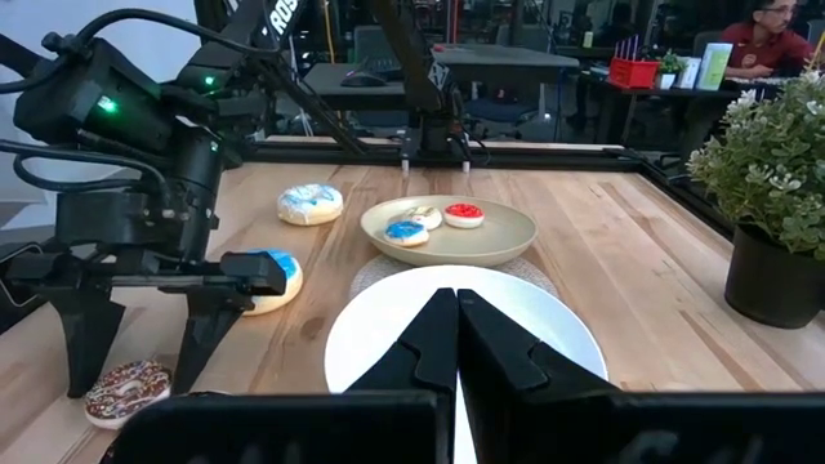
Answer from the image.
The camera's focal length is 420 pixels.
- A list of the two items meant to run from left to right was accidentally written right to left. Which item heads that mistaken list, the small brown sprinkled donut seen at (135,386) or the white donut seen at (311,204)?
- the white donut
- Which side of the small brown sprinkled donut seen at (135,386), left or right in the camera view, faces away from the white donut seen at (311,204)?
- left
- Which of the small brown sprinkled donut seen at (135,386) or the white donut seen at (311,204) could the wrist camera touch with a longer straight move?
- the white donut
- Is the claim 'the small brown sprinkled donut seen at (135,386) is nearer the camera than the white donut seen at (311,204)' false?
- no
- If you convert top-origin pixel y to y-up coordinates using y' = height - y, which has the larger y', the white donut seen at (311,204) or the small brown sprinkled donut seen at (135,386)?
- the white donut
